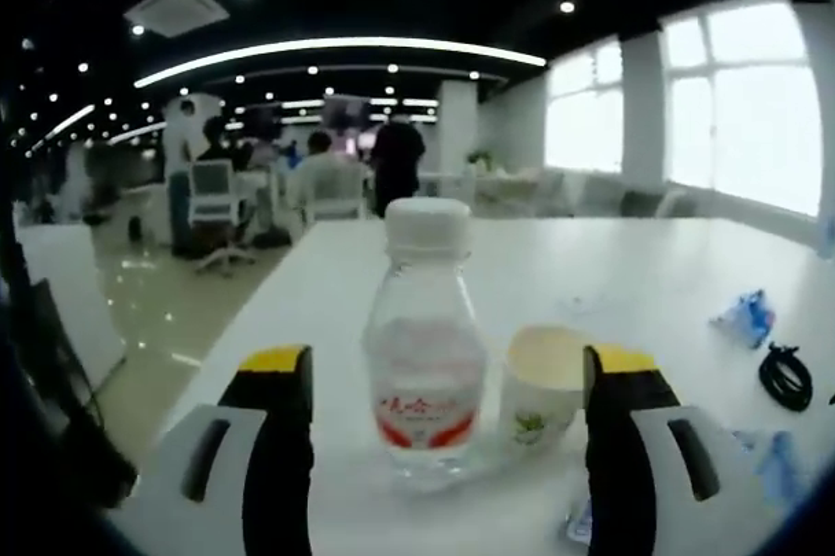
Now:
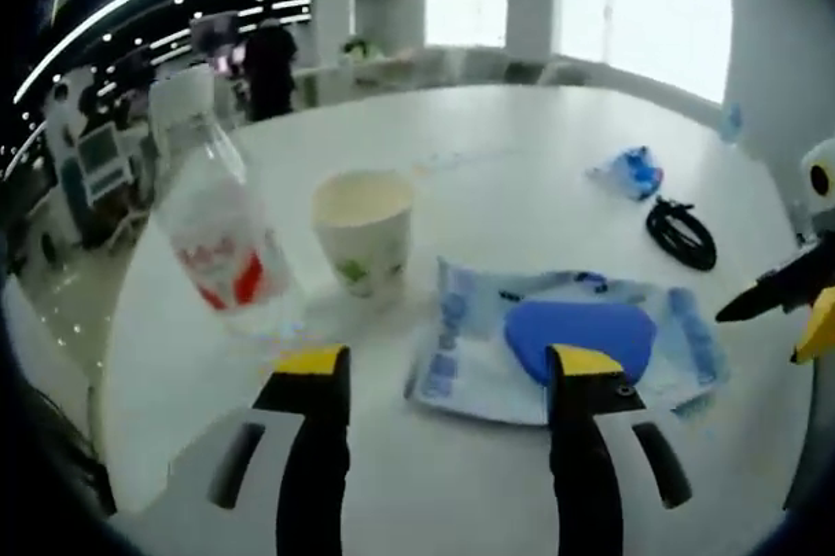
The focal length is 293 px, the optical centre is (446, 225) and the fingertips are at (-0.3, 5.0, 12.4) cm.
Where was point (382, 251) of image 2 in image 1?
[565, 412]
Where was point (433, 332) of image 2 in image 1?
[583, 478]
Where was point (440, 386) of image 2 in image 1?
[587, 526]
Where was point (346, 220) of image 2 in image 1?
[538, 380]
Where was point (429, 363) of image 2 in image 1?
[584, 508]
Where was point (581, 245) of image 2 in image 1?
[708, 398]
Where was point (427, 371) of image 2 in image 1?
[581, 515]
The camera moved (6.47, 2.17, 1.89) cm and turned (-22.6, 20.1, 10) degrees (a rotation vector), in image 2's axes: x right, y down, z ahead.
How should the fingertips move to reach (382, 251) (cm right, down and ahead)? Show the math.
Same point in image 1: (565, 412)
Lens distortion: too large to triangulate
Depth by eye ≈ 16.6 cm
Right of the camera = (x − centre x) × depth / focal length = (382 − 446) × 16.6 / 293 = -3.6 cm
Down from the camera = (y − centre y) × depth / focal length = (251 − 225) × 16.6 / 293 = 1.5 cm
Offset = (right, down, depth) − fingertips = (-3.6, 1.5, 16.6) − (-0.3, 5.0, 12.4) = (-3.3, -3.5, 4.2) cm
Is that point where the fingertips would close? no
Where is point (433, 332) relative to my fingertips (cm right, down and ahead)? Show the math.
Same point in image 1: (583, 478)
Lens distortion: too large to triangulate
Depth by eye ≈ 16.1 cm
Right of the camera ≈ -0.8 cm
Down from the camera ≈ 6.2 cm
Offset = (right, down, depth) − fingertips = (-0.8, 6.2, 16.1) − (-0.3, 5.0, 12.4) = (-0.5, 1.2, 3.7) cm
Is that point where the fingertips would close? no
